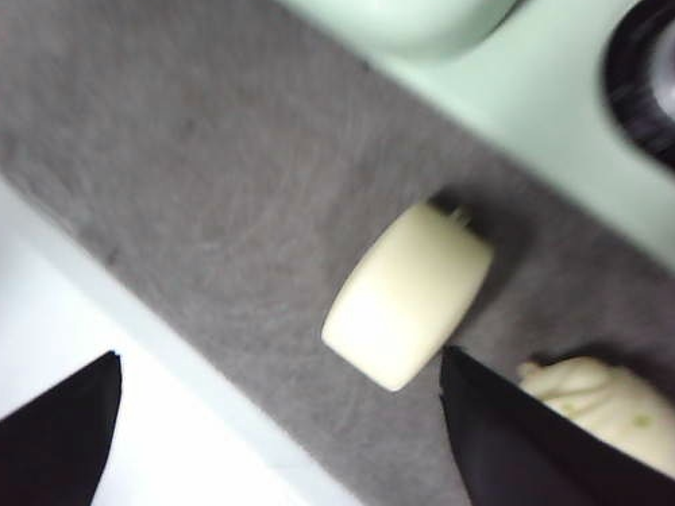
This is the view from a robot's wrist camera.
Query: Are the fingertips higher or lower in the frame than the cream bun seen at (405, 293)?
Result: lower
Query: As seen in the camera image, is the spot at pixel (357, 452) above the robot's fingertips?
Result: no
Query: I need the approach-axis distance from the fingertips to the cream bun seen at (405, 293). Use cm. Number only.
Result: 7.5
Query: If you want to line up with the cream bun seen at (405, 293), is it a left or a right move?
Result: right
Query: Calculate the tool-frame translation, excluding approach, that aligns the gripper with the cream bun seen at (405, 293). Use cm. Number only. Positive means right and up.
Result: (4.1, -2.2)
